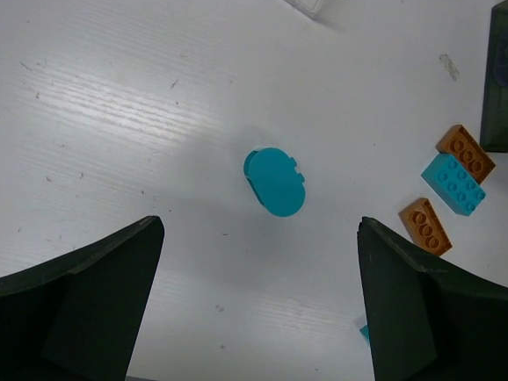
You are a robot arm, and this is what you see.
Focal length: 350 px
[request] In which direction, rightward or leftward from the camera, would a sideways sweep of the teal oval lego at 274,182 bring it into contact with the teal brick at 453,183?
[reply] rightward
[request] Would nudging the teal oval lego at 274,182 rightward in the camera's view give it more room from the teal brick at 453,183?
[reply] no
